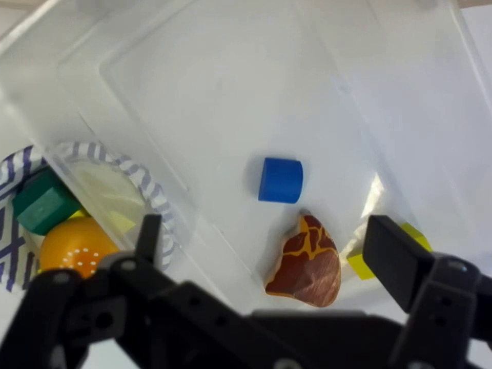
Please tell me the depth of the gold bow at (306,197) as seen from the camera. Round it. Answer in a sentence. I can't answer that: there isn't a gold bow in the photo.
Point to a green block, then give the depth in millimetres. (48,202), 275 mm
